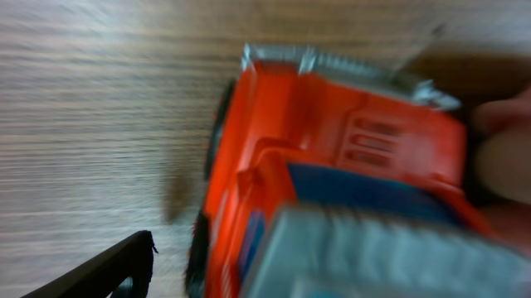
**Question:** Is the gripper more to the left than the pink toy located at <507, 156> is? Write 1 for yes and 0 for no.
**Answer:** 1

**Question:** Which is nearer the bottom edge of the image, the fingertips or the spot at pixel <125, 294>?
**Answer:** the spot at pixel <125, 294>

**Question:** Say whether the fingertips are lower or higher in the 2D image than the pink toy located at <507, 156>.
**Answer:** lower

